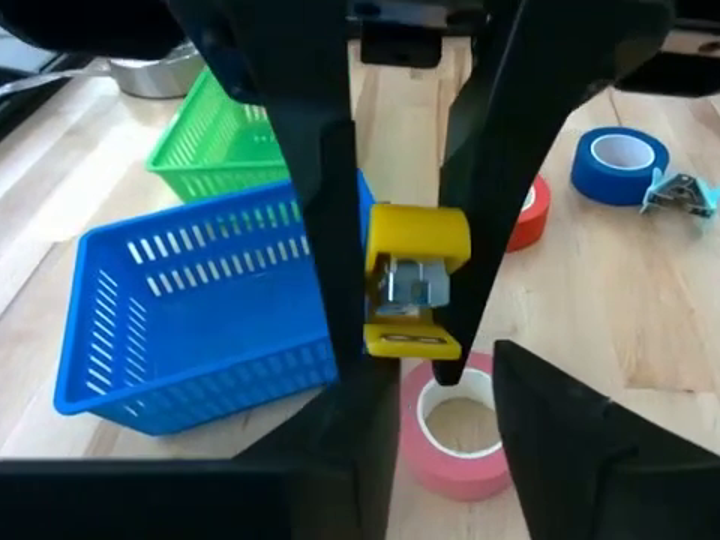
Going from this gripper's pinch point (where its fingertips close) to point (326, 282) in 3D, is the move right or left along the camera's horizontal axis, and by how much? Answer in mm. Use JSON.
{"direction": "left", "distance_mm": 27}

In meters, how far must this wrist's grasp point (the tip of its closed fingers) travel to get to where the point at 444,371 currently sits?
0.003

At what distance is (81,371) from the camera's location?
8.55 inches

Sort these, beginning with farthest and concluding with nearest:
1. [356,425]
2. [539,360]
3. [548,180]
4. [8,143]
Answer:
[8,143] > [548,180] > [539,360] > [356,425]

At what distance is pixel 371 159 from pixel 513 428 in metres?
0.328

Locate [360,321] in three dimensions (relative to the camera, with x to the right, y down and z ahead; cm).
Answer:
(0.0, 1.1, 10.0)

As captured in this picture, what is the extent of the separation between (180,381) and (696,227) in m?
0.319

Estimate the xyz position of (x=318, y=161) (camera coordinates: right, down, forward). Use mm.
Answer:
(-8, -20, 93)

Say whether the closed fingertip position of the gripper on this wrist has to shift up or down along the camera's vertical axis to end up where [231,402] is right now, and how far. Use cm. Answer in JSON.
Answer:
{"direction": "down", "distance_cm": 4.2}

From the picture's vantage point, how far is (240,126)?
1.431 ft

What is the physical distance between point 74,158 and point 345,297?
43.1 cm

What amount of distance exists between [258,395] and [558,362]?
153 mm

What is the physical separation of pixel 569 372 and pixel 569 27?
20.1 cm

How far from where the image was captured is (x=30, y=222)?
38.3 cm

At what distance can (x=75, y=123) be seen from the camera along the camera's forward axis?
48.4cm

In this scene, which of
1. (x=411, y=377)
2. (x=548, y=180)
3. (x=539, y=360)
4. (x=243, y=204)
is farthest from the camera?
(x=548, y=180)

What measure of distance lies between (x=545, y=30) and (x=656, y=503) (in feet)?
0.242

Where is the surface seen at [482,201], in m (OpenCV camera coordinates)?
(0.024, -0.013, 0.094)

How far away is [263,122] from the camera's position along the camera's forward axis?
437mm

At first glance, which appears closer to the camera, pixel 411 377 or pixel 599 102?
pixel 411 377

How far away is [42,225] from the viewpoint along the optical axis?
1.243 ft

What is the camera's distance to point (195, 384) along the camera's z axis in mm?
208

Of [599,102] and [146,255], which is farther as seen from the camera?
[599,102]

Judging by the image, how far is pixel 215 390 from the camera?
21.8 cm

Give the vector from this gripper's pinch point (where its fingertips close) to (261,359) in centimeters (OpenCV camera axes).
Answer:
(-6.1, 1.7, 10.0)

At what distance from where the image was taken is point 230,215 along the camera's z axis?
11.21 inches

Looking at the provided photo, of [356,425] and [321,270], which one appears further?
[321,270]
